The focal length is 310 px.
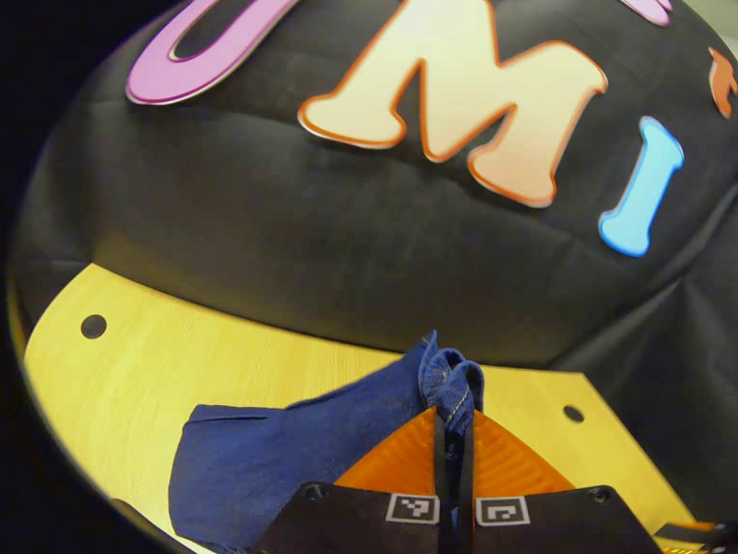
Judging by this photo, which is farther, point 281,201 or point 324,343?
point 324,343

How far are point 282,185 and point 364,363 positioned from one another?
29.8 cm

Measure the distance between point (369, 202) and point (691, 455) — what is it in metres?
0.733

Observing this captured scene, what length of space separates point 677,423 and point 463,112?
71.1cm

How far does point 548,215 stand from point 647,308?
13.82 inches

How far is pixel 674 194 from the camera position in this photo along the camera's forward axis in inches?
10.60

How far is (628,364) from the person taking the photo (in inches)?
18.19

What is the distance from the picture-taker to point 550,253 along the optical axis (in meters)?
0.355

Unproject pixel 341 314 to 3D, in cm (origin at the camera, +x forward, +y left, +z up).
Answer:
(43.2, 4.1, -6.0)

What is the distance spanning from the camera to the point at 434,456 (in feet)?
0.276

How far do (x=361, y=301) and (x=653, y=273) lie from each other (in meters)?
0.496

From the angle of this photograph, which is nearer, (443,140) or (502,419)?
(443,140)

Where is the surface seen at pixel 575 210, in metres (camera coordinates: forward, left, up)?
(0.314, -0.254, 0.102)

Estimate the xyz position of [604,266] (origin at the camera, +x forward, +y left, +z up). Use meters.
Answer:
(0.357, -0.347, 0.021)

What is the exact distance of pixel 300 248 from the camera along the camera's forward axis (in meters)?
0.378

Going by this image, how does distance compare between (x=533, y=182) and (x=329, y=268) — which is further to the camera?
(x=329, y=268)

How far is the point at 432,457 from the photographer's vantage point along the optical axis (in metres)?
0.083

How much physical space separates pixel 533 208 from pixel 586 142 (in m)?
0.120

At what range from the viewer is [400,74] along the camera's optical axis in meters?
0.249

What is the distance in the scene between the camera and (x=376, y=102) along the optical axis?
27.0cm

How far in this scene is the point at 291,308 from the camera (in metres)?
0.432
